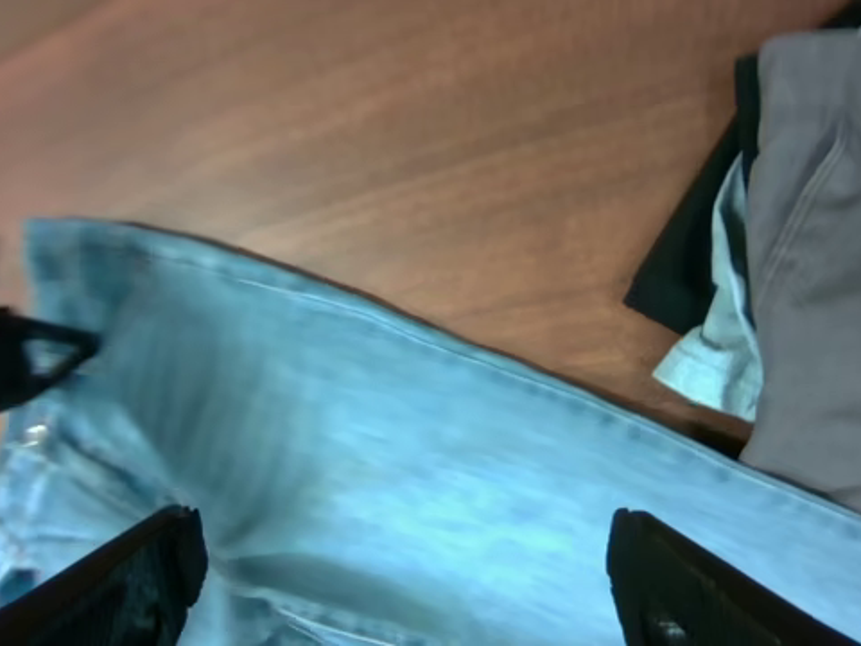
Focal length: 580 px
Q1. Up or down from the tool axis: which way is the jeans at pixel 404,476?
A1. Down.

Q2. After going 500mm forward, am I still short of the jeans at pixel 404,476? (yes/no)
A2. No.

